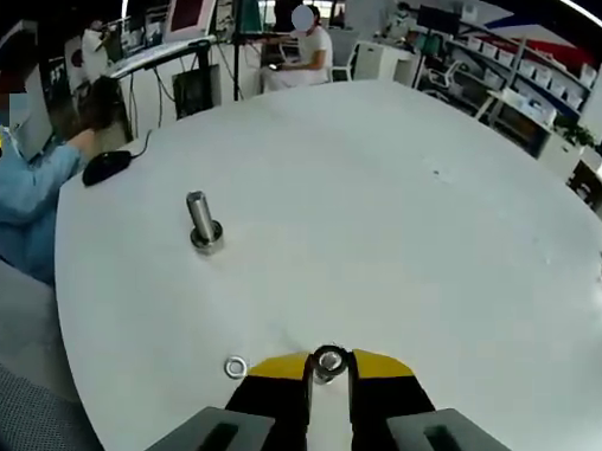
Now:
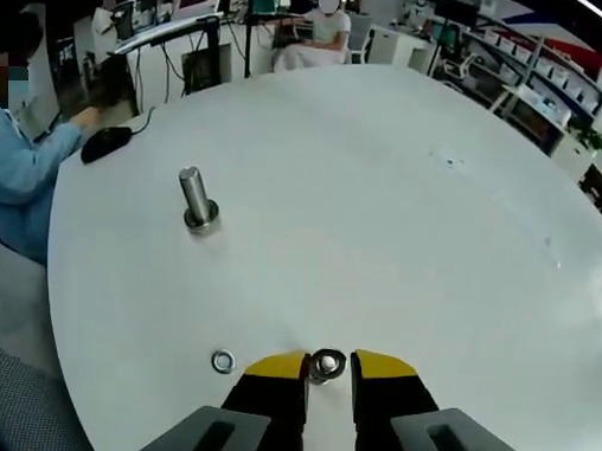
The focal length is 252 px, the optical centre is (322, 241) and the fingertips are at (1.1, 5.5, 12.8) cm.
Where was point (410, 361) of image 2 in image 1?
[406, 361]
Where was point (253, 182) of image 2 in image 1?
[252, 202]
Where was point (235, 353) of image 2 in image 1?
[246, 360]
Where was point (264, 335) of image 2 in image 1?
[268, 340]
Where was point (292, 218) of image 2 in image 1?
[290, 233]
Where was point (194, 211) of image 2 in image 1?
[200, 231]
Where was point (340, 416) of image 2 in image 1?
[342, 415]
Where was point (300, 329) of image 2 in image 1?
[303, 333]
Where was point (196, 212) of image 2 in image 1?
[202, 232]
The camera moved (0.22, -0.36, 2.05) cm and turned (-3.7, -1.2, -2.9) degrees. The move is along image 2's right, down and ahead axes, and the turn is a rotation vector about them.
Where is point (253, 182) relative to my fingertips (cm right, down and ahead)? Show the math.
Same point in image 1: (252, 202)
Lens distortion: small
With the camera's turn undone = (252, 202) rotated by (3.7, 1.2, 2.9) degrees = (259, 182)
Parallax in x = 259 - 253 = 6 px, too small to triangulate
Estimated depth ~ 27.7 cm
Right of the camera ~ -8.0 cm
Down from the camera ~ -6.8 cm
From the fingertips = (right, down, depth) - fingertips = (-8.0, -6.8, 27.7) - (1.1, 5.5, 12.8) = (-9.1, -12.3, 14.9) cm
Between the fingers? no
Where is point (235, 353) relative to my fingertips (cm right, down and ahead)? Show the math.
Same point in image 1: (246, 360)
Lens distortion: significant, but it mostly cancels in the depth
With the camera's turn undone = (246, 360) rotated by (3.7, 1.2, 2.9) degrees = (248, 336)
Parallax in y = 336 - 353 = -17 px
Pixels from centre = 336 - 241 = 95 px
Depth = (focal length * move down - pixels from centre * move ahead) / parallax = (252 * (-0.36) - 95 * 2.05) / (-17) = (-90.72 - 194.75) / (-17) = -285.47 / (-17) = 16.8 cm
Right of the camera ~ -6.6 cm
Down from the camera ~ 8.5 cm
From the fingertips = (right, down, depth) - fingertips = (-6.6, 8.5, 16.8) - (1.1, 5.5, 12.8) = (-7.7, 3.0, 4.0) cm
Between the fingers? no
